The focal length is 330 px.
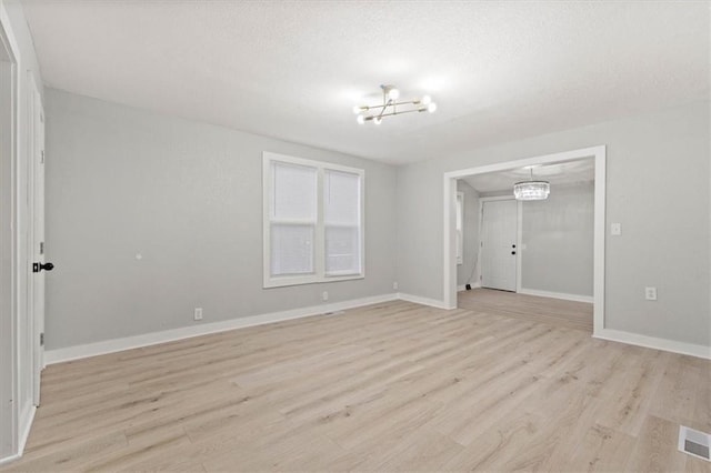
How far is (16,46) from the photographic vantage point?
1744 millimetres

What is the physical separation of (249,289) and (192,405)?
2035mm

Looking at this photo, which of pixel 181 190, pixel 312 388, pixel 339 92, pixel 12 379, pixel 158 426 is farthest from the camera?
pixel 181 190

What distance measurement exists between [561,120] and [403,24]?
2596 mm

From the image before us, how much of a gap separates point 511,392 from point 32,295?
3.27m

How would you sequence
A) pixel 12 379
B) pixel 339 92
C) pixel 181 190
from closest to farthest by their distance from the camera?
pixel 12 379 → pixel 339 92 → pixel 181 190

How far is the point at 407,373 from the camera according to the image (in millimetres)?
2750

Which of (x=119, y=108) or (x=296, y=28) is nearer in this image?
(x=296, y=28)

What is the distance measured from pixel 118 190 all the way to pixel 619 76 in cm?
462

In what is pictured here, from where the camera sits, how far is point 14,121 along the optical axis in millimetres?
1722

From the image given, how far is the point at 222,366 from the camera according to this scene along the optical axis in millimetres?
2879

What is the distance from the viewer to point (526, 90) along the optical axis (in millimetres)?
2945

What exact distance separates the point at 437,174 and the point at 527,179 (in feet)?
7.26

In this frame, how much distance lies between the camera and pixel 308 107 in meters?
3.36

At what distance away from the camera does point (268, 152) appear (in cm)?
438

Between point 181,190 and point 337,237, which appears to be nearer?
point 181,190

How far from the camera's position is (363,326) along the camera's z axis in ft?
13.7

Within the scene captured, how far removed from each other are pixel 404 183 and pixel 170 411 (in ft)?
15.8

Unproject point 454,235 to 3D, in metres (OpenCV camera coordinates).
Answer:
(1.61, -0.01, 5.36)

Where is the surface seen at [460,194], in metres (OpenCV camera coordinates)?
(2.29, -0.91, 7.23)

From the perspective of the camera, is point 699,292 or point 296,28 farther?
point 699,292

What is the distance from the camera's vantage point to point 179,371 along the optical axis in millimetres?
2779

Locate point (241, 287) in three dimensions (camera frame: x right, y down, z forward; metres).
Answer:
(-1.41, 0.63, 4.12)
